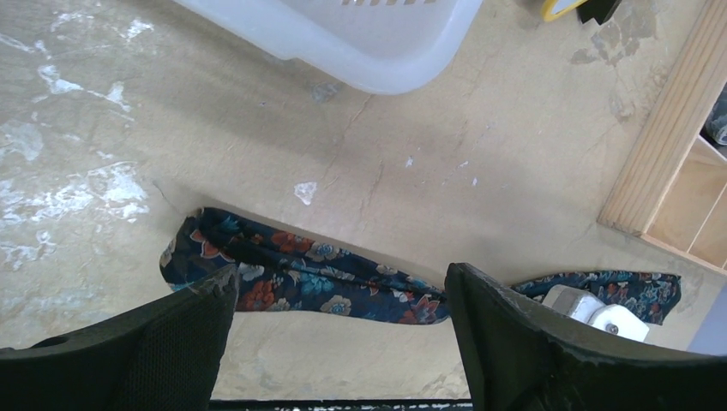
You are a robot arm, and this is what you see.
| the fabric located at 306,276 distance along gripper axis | 6cm |
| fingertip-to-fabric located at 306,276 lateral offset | 4cm left |
